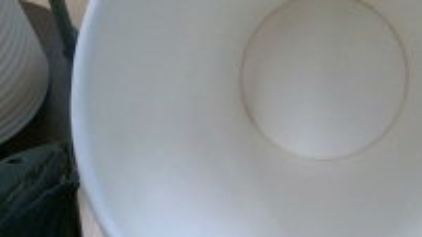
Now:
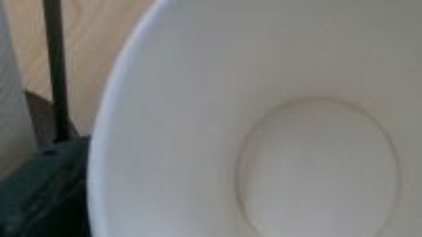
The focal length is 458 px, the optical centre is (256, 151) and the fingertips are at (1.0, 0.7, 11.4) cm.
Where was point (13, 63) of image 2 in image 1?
out of view
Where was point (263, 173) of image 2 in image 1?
[269, 78]
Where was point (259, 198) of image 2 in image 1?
[267, 104]
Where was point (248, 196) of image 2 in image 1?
[256, 103]
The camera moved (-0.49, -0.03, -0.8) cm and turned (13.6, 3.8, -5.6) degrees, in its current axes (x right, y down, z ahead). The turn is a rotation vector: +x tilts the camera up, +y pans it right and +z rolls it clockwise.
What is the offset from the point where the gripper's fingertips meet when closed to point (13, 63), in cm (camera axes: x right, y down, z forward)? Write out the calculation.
In image 1: out of view, so can't triangulate
Estimated depth ≈ 17.7 cm
Right of the camera = (x - centre x) · depth / focal length = (13 - 256) · 17.7 / 458 = -9.4 cm
Down from the camera = (y - centre y) · depth / focal length = (63 - 151) · 17.7 / 458 = -3.4 cm
From the fingertips = (right, down, depth) - fingertips = (-9.4, -3.4, 17.7) - (1.0, 0.7, 11.4) = (-10.4, -4.1, 6.3) cm
Is that point where the fingertips would close? no
